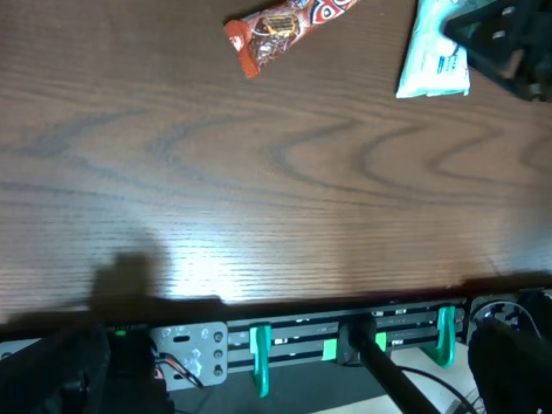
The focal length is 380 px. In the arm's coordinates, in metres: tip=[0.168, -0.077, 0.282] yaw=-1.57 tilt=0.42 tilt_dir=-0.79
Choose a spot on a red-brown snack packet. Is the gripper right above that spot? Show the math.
Red-brown snack packet: pixel (268, 32)
Going straight down, the gripper lands at: (195, 191)
Gap right in the image ≈ 0.068 m
Gap up in the image ≈ 0.149 m
Image right, in the arm's axes = (cos(yaw), sin(yaw)) = (cos(-1.57), sin(-1.57)) = (0.001, -1.000)
Image up, in the arm's axes = (-sin(yaw), cos(yaw)) = (1.000, 0.001)
Move = gap right × image right + gap up × image up = 0.068 × (0.001, -1.000) + 0.149 × (1.000, 0.001) = (0.149, -0.068) m
Target = tip + move = (0.168, -0.077) + (0.149, -0.068) = (0.317, -0.145) m
Distance to move = √(0.149² + (-0.068)²) = 0.164 m
Lined up (within 0.02 m)? 0.164 ≥ 0.02, so no
